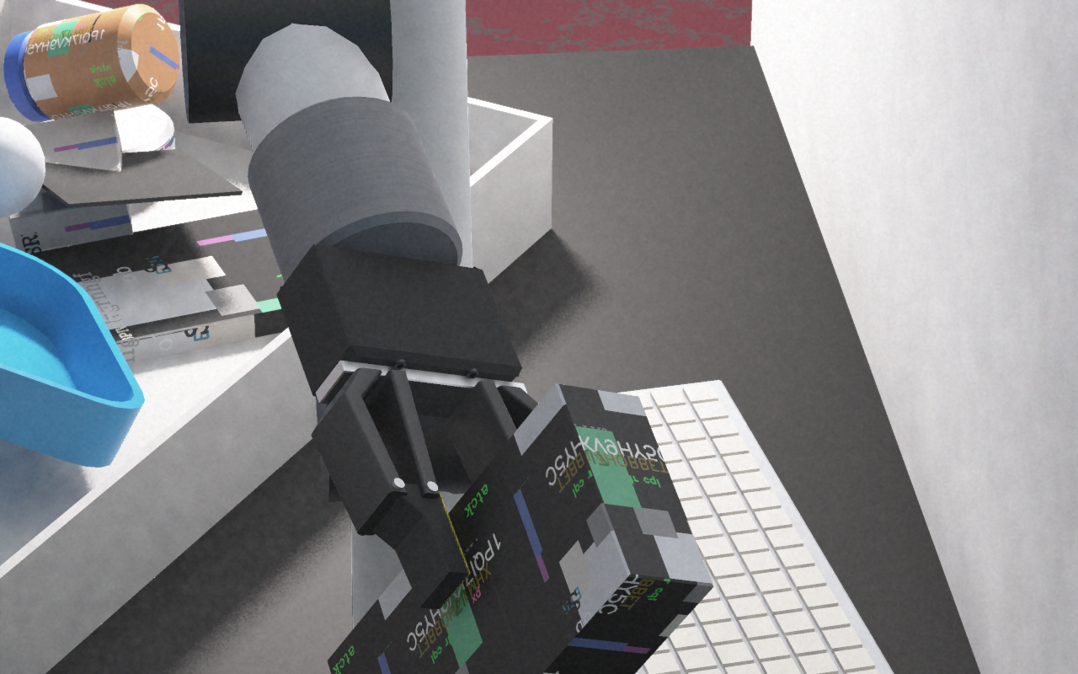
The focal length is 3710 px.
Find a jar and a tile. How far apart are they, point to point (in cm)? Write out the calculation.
Jar: pixel (92, 64), depth ≈ 222.4 cm
Tile: pixel (136, 180), depth ≈ 218.2 cm
Difference across the image ≈ 7.8 cm
Depth difference = 222.4 - 218.2 = 4.2 cm
Distance = sqrt(difference across the image^2 + depth difference^2) = sqrt(7.8^2 + 4.2^2) = 8.9 cm
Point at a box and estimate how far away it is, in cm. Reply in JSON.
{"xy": [552, 556], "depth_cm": 131.5}
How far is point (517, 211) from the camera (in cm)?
222.2
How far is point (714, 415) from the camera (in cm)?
204.8
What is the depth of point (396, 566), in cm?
170.4
